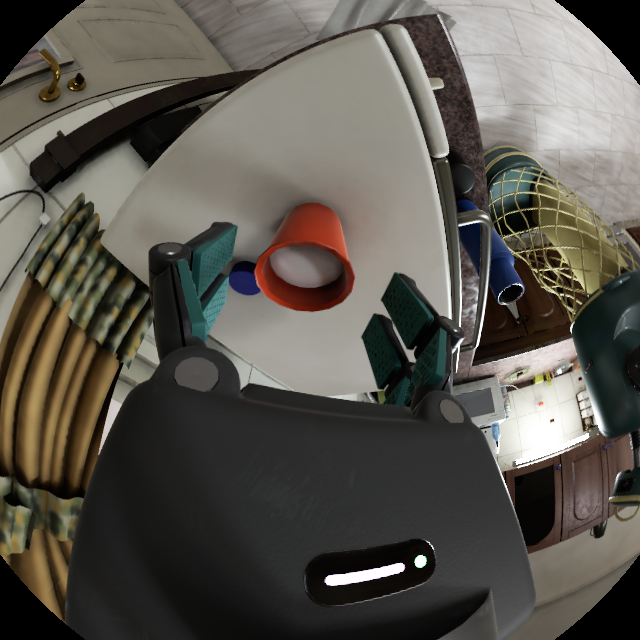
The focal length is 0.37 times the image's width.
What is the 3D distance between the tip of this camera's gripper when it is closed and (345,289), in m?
0.03

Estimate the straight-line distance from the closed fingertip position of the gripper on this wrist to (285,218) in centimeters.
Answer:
6.0

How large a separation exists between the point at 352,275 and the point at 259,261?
0.168 ft

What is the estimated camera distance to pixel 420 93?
3.19 inches

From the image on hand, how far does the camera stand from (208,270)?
8.6cm

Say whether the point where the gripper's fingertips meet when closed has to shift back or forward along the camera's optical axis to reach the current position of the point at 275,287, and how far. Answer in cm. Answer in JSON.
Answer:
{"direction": "forward", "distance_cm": 2.2}

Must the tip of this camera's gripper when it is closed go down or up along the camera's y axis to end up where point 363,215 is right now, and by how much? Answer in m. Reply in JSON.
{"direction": "up", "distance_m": 0.059}

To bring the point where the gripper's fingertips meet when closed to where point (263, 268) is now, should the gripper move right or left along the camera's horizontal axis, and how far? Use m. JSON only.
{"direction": "left", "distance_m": 0.026}

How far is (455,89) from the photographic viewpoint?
22.6cm

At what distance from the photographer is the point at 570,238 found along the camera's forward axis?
62.2cm

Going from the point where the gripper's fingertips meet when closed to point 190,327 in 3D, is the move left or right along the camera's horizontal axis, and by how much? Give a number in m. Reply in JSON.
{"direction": "left", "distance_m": 0.023}

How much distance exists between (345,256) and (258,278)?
5.1cm

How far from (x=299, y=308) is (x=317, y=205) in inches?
2.76

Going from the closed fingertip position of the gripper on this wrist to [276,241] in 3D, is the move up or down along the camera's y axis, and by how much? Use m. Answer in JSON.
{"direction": "up", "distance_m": 0.028}

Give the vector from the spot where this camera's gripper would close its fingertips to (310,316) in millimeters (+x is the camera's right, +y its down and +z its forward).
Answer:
(-3, 10, 129)

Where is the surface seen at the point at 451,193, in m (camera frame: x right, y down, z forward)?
(0.096, -0.092, 0.139)

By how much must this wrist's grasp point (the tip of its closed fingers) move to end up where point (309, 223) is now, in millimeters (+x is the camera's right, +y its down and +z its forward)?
(1, -40, -1)

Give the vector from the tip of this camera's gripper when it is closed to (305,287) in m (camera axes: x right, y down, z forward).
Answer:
(-0.003, -0.008, 0.033)

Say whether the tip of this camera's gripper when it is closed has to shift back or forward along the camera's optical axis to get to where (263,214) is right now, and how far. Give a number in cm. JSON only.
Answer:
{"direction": "forward", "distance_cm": 3.0}

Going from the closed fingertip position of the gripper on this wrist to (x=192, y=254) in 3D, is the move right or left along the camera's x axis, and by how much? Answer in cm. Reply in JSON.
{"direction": "left", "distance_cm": 4.2}
